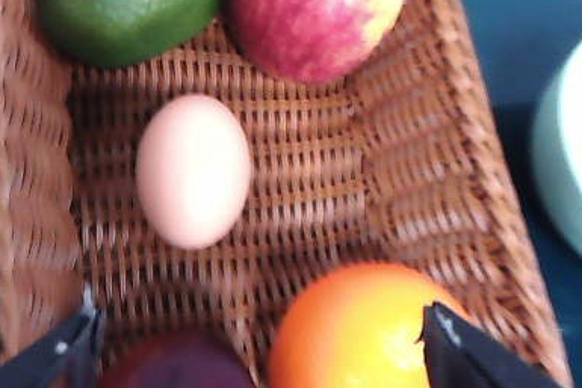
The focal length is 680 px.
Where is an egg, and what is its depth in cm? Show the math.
Position in the image: (194, 168)
Opposite edges: (193, 94), (193, 248)
Size in pixels = 248 - 94 = 154 px
Physical size ≈ 5.9 cm
Distance from the camera = focal length · physical size / size in pixels = 680 · 5.9 / 154 = 26.1 cm
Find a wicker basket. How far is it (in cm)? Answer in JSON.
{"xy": [381, 168], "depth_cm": 30.7}
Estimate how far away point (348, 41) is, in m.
0.274
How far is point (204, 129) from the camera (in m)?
0.257
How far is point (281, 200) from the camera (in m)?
0.299
